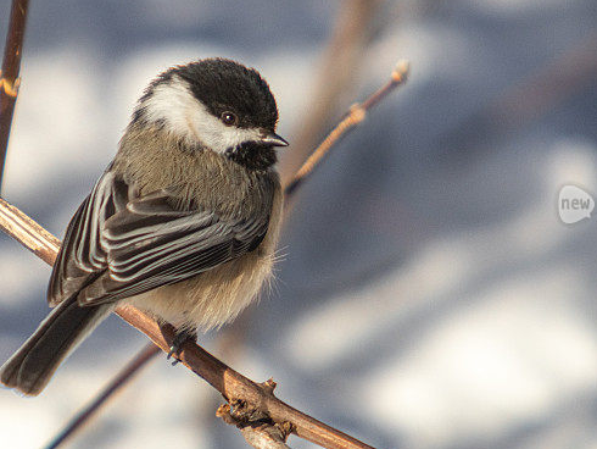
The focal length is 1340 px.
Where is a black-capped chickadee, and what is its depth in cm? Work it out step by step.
Pixel: (169, 217)
Edge pixels: (35, 393), (264, 81)
Apparent span = √((264 − 35)² + (393 − 81)²) = 387 px
Physical span ≈ 10.5 cm
Distance from the camera = focal length × physical span ÷ apparent span = 1340 × 10.5 ÷ 387 = 36.4 cm
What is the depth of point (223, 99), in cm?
36.7
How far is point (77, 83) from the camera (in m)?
0.516
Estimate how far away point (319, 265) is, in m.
0.523
